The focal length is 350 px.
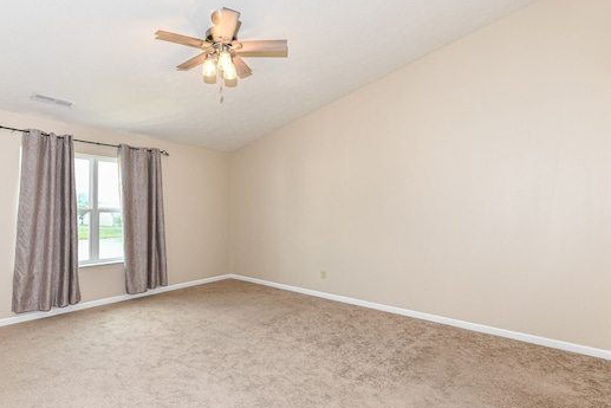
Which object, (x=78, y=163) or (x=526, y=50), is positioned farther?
(x=78, y=163)

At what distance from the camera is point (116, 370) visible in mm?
2677

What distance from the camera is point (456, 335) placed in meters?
3.54

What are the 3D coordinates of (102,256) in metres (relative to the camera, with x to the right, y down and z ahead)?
(-2.74, 0.70, 4.63)

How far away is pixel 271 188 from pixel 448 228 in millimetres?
2818

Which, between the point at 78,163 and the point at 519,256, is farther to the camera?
the point at 78,163

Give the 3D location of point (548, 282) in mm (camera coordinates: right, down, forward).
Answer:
(2294, 736, 3293)

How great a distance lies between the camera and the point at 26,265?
3.71 metres

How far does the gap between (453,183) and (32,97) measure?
4461mm

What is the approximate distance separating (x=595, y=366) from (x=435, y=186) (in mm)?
2083

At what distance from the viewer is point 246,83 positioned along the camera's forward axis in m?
3.88

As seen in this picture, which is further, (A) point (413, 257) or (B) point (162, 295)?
(B) point (162, 295)

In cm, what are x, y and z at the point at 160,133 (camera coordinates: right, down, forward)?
(-206, -100, 487)

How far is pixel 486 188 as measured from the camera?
12.0 ft

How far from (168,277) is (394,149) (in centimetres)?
380

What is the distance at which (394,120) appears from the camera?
14.1 feet

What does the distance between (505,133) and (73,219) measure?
488 centimetres

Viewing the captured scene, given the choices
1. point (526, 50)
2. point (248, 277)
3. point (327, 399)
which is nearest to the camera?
point (327, 399)

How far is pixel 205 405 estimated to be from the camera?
2229 mm

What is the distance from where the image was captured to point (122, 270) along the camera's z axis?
4.75 m

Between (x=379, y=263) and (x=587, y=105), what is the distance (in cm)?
260

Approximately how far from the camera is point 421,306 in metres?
4.05

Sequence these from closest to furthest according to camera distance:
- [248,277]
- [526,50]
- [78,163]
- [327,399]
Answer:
[327,399] < [526,50] < [78,163] < [248,277]
